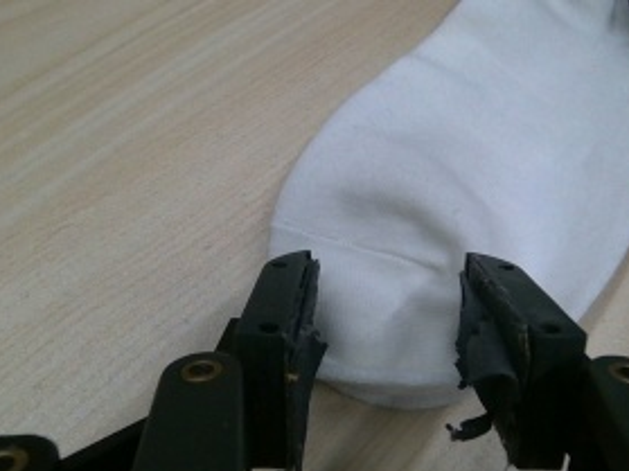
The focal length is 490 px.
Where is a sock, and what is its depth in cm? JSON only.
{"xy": [497, 152], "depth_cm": 14.3}
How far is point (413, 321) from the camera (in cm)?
10.1
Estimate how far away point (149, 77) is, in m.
0.143
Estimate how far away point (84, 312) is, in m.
0.111
